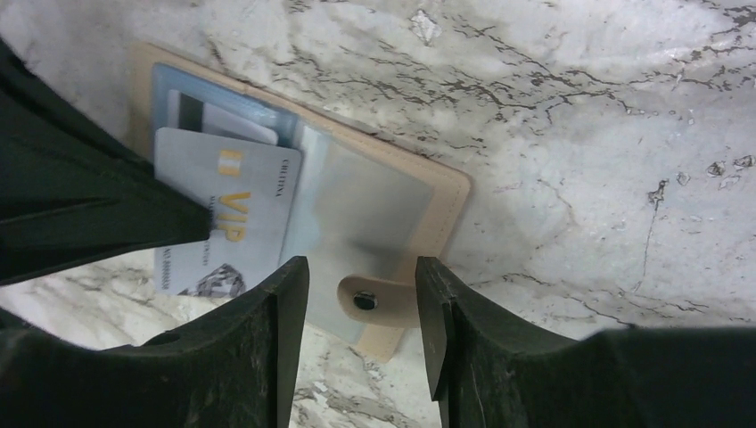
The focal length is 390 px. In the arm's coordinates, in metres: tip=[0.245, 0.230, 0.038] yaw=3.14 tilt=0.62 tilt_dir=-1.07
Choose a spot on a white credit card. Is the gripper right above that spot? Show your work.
White credit card: pixel (234, 174)
Going straight down, the gripper lands at: (383, 239)
Offset right in the image ≈ -0.059 m
Offset up in the image ≈ 0.030 m
Image right, in the arm's axes = (cos(yaw), sin(yaw)) = (cos(3.14), sin(3.14)) = (-1.000, 0.002)
Image up, in the arm's axes = (-sin(yaw), cos(yaw)) = (-0.002, -1.000)
Move = offset right · image right + offset up · image up = -0.059 · (-1.000, 0.002) + 0.030 · (-0.002, -1.000) = (0.059, -0.030) m
New position = tip + move = (0.245, 0.230) + (0.059, -0.030) = (0.304, 0.200) m
Length of the move = √(0.059² + (-0.030)²) = 0.066 m
Lined up (within 0.02 m)? 0.066 ≥ 0.02, so no
